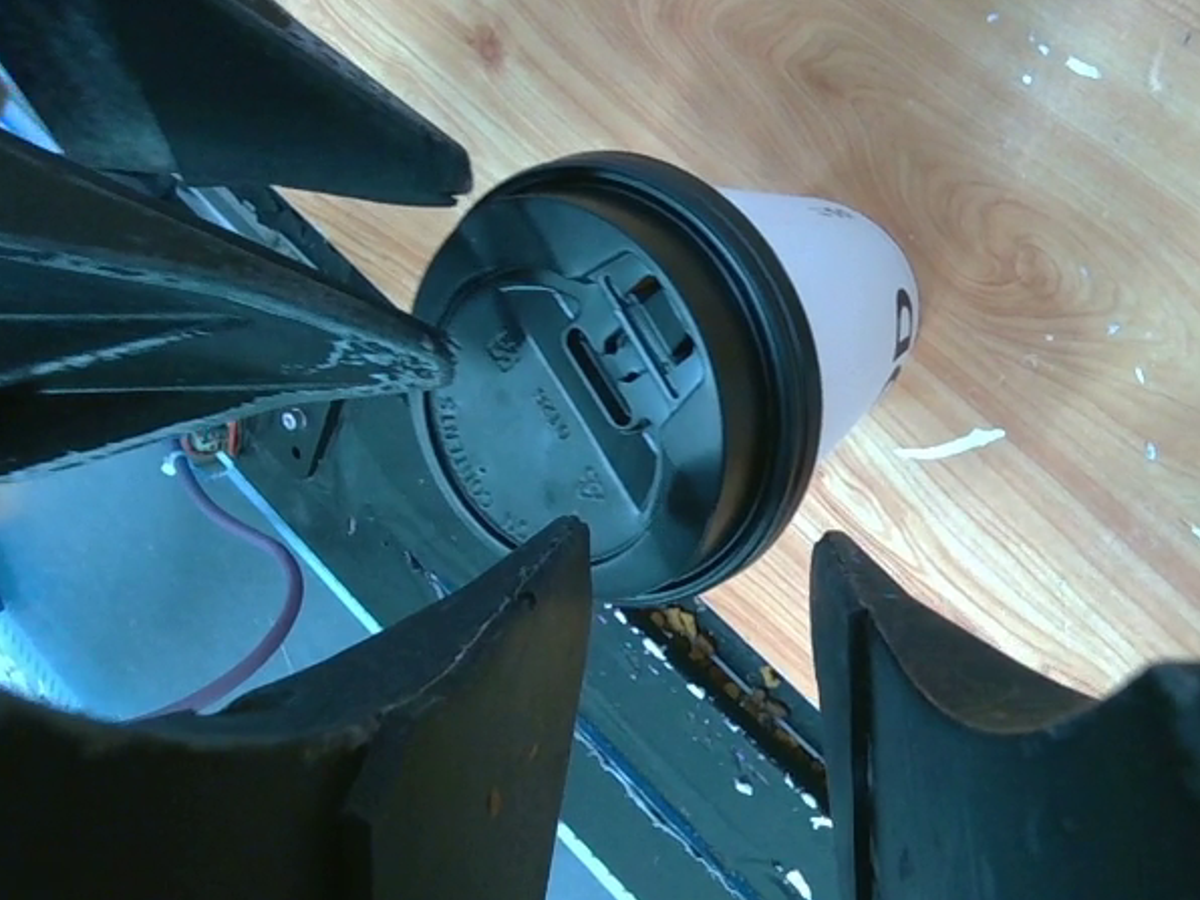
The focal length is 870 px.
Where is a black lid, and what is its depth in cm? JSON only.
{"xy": [625, 413], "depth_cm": 15.4}
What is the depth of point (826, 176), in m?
0.25
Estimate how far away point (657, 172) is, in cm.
14.9
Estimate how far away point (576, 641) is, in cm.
13.6
